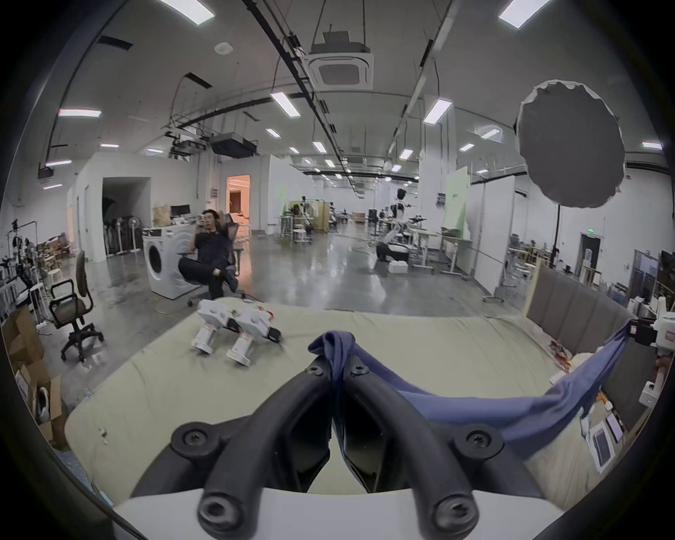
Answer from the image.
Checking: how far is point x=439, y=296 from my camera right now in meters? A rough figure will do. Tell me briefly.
The distance from the camera to point x=439, y=296 is 2.5 m.
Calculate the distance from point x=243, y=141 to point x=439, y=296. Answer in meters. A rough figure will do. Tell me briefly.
distance from point x=243, y=141 to point x=439, y=296 is roughly 6.9 m
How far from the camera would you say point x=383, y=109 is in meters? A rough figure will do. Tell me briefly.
Point x=383, y=109 lies at roughly 4.8 m from the camera.
